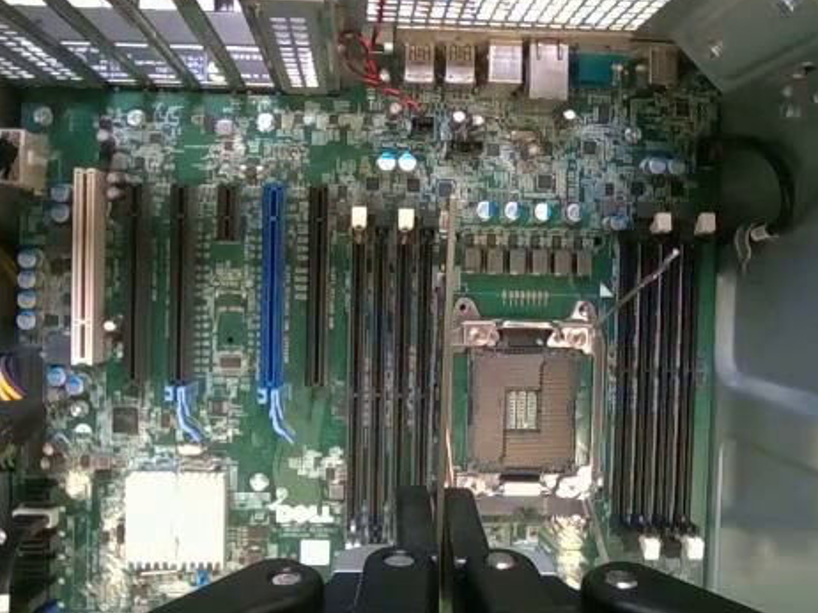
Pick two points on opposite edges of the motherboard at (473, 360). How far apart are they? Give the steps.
Physical size ≈ 31.1 cm
Opposite edges: (41, 368), (710, 356)
Size in pixels = √((710 - 41)² + (368 - 356)²) = 669 px
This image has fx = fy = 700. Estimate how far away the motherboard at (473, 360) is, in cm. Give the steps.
Depth = focal length × physical size / size in pixels = 700 × 31.1 / 669 = 32.5 cm
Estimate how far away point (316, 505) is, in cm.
32.4
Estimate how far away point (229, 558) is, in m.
0.32
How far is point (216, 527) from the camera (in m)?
0.32
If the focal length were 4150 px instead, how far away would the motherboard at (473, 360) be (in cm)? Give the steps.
Depth = focal length × physical size / size in pixels = 4150 × 31.1 / 669 = 192.9 cm
